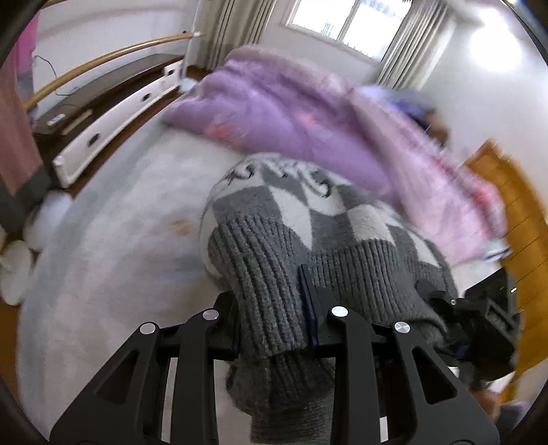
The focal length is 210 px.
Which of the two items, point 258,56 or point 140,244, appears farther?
point 258,56

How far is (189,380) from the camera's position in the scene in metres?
0.043

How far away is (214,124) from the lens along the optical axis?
507mm

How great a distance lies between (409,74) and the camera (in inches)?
74.47

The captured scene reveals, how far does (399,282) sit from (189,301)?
0.928 feet

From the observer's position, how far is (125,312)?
0.766 feet

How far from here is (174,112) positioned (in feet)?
1.618

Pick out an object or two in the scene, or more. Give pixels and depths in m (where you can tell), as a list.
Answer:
- pale bedsheet [120,240]: 0.292 m
- wooden headboard [521,219]
- rumpled purple quilt [308,113]: 0.662 m
- folded grey-and-white checked knit sweater [308,240]
- low white drawer cabinet [113,120]: 0.898 m

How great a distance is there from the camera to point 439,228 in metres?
0.615

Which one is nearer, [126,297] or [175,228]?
[126,297]

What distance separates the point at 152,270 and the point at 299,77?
902 mm

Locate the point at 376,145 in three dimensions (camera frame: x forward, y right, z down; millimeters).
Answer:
(635, 355, -257)

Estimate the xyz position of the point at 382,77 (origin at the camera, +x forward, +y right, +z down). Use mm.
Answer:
(2040, 1429, -1894)

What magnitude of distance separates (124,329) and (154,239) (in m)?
0.164

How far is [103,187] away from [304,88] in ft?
2.557

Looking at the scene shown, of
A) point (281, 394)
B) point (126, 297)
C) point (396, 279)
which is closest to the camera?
point (281, 394)

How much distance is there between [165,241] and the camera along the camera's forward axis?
32.6cm

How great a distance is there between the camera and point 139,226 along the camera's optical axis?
12.64 inches
